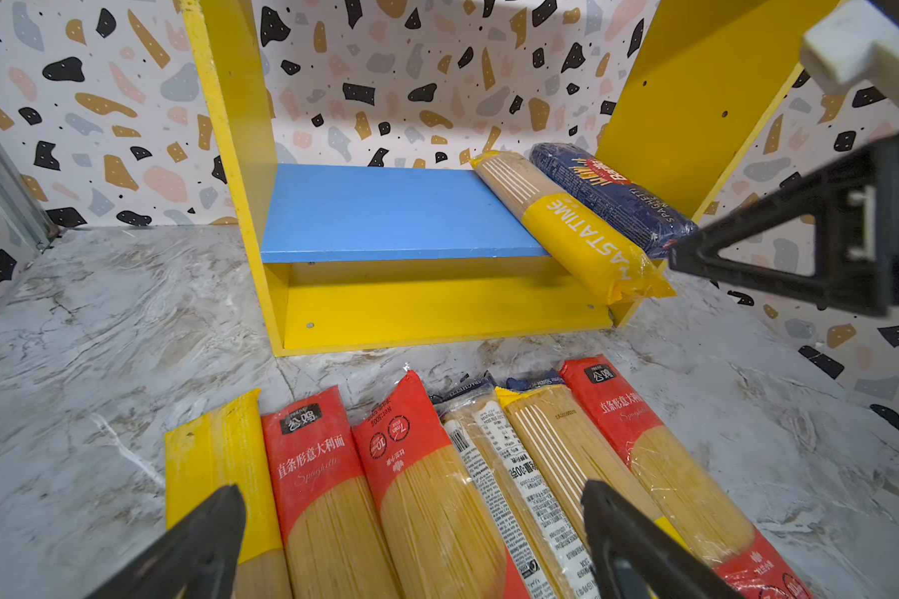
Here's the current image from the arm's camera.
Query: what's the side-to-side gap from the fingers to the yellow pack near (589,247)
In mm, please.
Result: 179 to the right
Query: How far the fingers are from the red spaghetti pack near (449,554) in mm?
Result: 174
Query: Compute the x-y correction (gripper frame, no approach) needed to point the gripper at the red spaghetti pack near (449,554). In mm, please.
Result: 26 to the right, 153 down
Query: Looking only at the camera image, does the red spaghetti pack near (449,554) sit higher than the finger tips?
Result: no
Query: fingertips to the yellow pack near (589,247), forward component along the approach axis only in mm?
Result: 266
